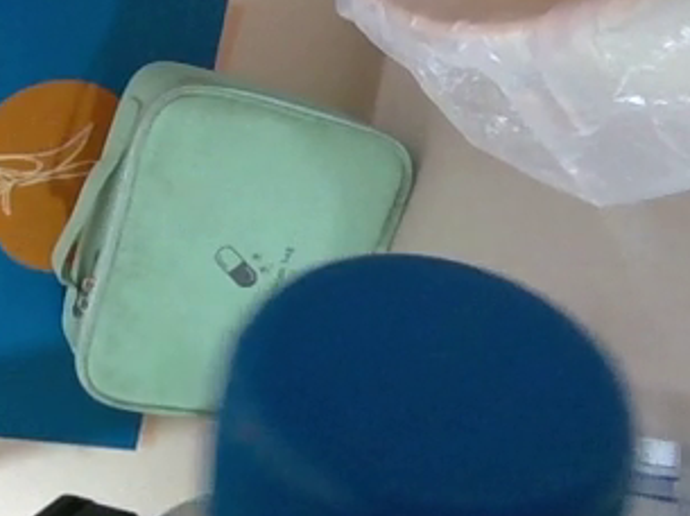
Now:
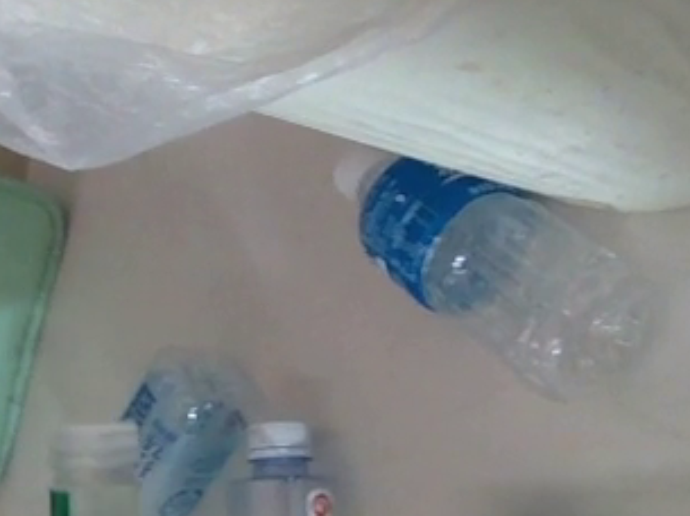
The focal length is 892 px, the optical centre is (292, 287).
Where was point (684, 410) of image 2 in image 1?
out of view
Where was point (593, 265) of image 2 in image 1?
out of view
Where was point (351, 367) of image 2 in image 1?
out of view
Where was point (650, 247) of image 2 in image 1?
out of view
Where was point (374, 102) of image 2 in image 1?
out of view
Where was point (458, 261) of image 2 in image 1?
out of view
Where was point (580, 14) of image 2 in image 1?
out of view
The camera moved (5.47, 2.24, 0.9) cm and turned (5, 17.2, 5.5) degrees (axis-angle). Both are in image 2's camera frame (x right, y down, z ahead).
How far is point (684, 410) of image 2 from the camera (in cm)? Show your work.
In image 1: out of view, so can't triangulate
Depth by eye ≈ 34.1 cm
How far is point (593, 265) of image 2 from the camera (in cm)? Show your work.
In image 1: out of view, so can't triangulate
Depth by eye ≈ 33.3 cm
